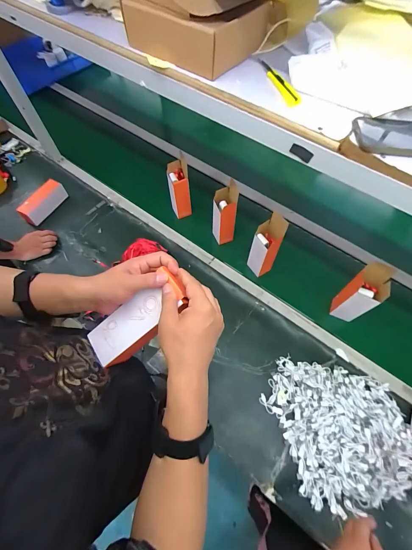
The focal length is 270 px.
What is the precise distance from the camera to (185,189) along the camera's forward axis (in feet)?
2.979

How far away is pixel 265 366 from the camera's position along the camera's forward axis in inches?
30.54

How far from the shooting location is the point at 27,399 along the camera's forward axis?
0.256 meters

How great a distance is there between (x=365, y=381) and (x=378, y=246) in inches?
24.53

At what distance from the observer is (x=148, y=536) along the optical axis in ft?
0.962

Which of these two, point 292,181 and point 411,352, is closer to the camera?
point 411,352

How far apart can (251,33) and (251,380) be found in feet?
2.595

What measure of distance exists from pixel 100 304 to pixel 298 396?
23.32 inches

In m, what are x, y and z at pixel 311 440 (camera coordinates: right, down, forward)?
(0.259, 0.405, 0.653)

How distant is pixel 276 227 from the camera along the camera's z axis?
745mm

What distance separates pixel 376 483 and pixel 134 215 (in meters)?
1.054

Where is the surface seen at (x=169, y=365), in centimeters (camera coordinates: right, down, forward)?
(-4.5, 11.1, 33.0)

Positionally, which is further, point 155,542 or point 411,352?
point 411,352

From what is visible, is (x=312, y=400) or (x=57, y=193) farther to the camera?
(x=57, y=193)

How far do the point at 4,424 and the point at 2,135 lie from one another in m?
1.413

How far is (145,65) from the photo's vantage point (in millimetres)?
521

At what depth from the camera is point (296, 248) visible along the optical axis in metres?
1.018

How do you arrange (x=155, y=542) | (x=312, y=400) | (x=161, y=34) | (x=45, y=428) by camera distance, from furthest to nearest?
(x=312, y=400) > (x=161, y=34) > (x=155, y=542) > (x=45, y=428)

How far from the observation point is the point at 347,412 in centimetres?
67.6

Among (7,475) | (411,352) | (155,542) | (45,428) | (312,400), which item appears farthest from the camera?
(411,352)

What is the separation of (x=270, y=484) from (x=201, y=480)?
1.471 feet

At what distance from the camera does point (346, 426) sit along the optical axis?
25.94 inches

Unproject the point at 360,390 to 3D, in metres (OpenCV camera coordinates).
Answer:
(0.420, 0.313, 0.726)
